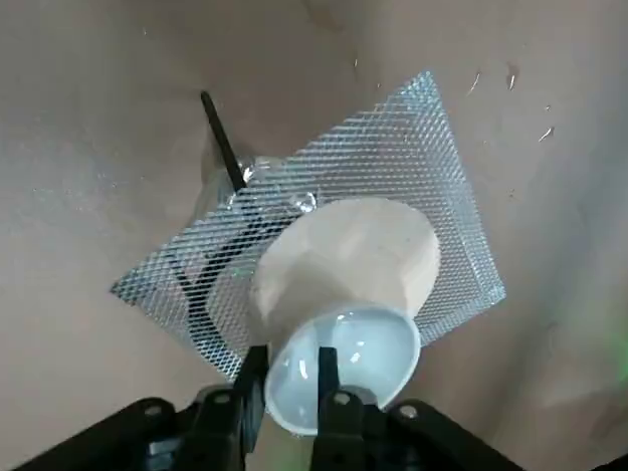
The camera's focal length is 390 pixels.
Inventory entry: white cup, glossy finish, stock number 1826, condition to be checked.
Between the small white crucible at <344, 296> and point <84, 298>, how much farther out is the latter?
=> 12.1 centimeters
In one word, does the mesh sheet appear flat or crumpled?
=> Flat
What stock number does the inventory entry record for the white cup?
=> Stock number 1826
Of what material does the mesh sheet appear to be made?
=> Metal wire
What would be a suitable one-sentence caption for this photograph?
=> A black gripper reaches toward a glossy white cup beside a mesh sheet with a pale round centre.
